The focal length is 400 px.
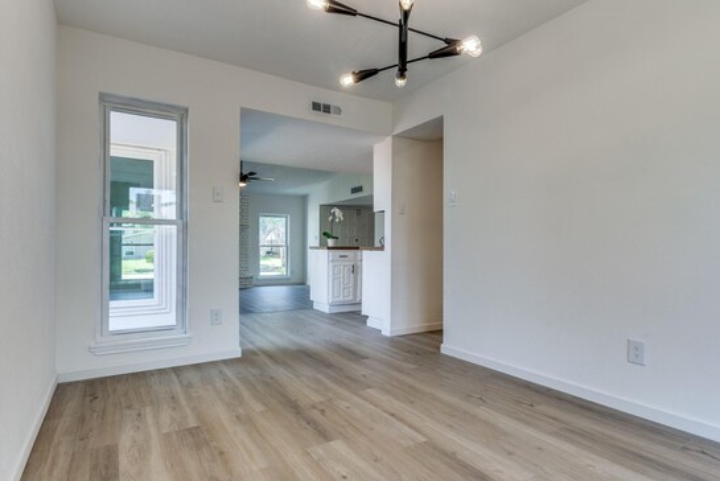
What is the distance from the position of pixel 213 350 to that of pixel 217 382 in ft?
1.99

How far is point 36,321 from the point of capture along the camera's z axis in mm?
2118

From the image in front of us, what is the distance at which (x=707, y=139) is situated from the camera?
1.95m

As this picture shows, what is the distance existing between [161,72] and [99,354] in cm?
222

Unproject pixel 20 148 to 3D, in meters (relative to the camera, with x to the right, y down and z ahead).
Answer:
(-1.40, -0.38, 1.73)

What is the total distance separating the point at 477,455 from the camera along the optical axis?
1.79 meters

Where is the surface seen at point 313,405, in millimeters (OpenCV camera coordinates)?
(-277, 1001, 2419)

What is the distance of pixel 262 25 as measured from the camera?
287 cm

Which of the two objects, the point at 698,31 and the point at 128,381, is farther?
the point at 128,381

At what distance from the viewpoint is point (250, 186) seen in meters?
9.90

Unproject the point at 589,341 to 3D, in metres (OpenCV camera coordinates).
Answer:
(1.45, 0.64, 2.44)

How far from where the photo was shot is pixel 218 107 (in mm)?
3466

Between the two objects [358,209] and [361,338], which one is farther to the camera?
[358,209]

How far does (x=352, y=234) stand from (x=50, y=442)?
8.79 meters

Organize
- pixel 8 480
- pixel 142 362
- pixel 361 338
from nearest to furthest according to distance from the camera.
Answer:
pixel 8 480
pixel 142 362
pixel 361 338

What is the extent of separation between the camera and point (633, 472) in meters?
1.62

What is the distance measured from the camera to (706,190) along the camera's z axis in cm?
195

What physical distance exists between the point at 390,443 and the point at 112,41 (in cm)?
338

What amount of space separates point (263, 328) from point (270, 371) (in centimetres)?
172

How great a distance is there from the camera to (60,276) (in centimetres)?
290

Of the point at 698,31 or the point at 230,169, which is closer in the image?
the point at 698,31

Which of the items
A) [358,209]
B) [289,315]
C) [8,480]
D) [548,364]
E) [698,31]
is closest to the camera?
[8,480]

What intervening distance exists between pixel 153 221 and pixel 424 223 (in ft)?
8.77
